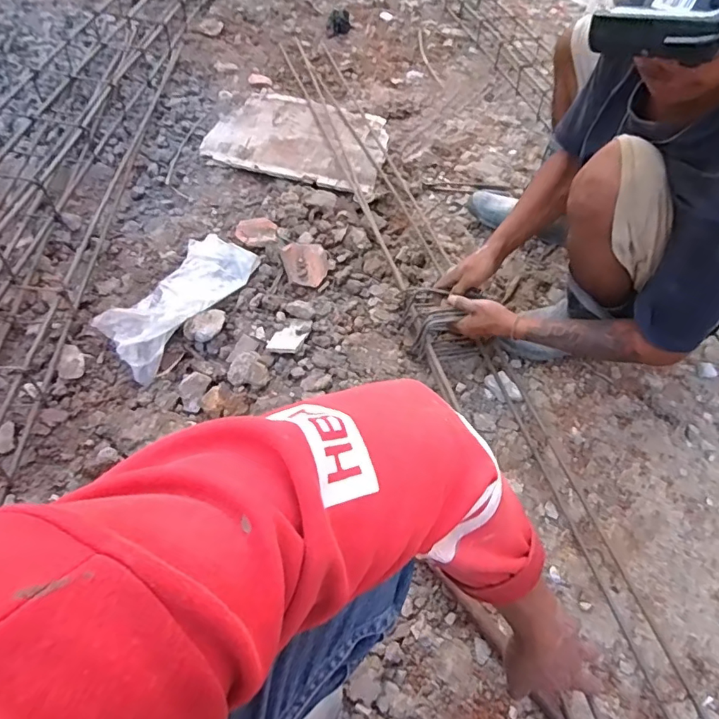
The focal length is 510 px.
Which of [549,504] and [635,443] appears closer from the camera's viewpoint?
[549,504]

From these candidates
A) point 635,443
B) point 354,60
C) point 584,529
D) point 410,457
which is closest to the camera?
point 410,457

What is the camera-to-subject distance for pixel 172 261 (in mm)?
1062

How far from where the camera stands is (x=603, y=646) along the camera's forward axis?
66.5cm

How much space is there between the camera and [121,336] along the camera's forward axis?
92.8 cm

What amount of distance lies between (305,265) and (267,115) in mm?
585

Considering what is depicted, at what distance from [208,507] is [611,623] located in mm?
706

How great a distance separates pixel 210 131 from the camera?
1.331 m

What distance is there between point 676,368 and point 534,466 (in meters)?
0.414

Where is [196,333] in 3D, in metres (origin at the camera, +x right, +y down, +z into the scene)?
(-0.300, -0.047, 0.943)

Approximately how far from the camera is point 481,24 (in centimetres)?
182.3

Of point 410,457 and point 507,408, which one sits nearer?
point 410,457

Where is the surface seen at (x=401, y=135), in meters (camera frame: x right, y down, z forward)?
(0.123, -0.643, 1.463)

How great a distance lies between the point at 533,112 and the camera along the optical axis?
1.533 m

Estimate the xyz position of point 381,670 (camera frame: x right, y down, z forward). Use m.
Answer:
(0.029, 0.392, 0.630)

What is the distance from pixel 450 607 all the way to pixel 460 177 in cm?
106.0

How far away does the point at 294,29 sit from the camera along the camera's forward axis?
1.758m

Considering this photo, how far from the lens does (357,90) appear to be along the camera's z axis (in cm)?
156.5

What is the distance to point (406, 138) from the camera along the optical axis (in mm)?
1456

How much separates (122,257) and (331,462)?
3.245ft

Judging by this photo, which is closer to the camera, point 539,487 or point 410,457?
point 410,457

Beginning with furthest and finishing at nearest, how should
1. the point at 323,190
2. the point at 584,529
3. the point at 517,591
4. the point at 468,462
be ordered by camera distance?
the point at 323,190, the point at 584,529, the point at 517,591, the point at 468,462

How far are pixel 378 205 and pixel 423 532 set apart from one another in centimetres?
105.6
